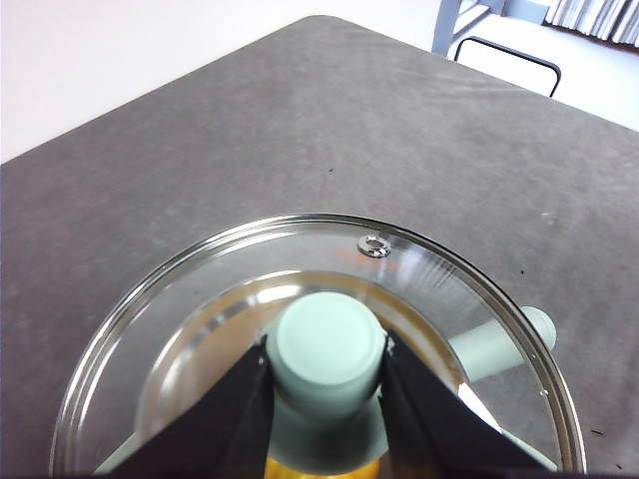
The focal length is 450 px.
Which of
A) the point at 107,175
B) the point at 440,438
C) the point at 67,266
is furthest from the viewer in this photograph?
the point at 107,175

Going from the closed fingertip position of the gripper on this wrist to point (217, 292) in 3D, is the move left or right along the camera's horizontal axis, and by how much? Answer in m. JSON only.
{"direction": "left", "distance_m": 0.041}

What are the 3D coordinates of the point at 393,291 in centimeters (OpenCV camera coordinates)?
(2.5, 2.0, 17.0)

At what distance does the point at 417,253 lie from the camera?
0.593 ft

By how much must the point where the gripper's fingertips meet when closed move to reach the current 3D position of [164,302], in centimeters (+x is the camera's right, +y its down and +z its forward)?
(-5.8, -0.7, 3.7)

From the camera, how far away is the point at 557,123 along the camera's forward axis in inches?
26.03

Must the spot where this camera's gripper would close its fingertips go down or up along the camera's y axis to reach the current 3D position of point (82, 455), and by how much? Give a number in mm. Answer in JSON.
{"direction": "down", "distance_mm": 33}

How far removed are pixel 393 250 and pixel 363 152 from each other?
0.42 m

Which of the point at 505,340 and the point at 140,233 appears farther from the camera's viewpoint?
the point at 140,233

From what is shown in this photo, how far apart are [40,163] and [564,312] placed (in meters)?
0.58

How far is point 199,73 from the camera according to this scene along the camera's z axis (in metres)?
0.68

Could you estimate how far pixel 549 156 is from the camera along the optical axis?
0.60 meters

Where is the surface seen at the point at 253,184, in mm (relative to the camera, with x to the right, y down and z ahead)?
(-86, -65, 525)

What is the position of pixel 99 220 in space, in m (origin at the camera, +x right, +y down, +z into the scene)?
(-0.234, -0.020, 0.468)

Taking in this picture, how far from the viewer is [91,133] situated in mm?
562

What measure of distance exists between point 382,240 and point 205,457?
122 millimetres

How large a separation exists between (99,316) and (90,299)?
21 millimetres

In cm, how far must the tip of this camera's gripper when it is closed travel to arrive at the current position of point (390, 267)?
6.0

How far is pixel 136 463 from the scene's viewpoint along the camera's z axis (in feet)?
0.23

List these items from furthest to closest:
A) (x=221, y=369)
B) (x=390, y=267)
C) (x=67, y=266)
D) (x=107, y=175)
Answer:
1. (x=107, y=175)
2. (x=67, y=266)
3. (x=390, y=267)
4. (x=221, y=369)

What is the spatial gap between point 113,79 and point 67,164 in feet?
0.45

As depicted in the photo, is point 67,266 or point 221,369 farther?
point 67,266

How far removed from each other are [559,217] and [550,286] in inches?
4.38

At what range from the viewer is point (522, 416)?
34.4 centimetres

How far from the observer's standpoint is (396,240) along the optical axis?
0.18m

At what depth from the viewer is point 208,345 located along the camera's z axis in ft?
0.50

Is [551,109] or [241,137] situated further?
[551,109]
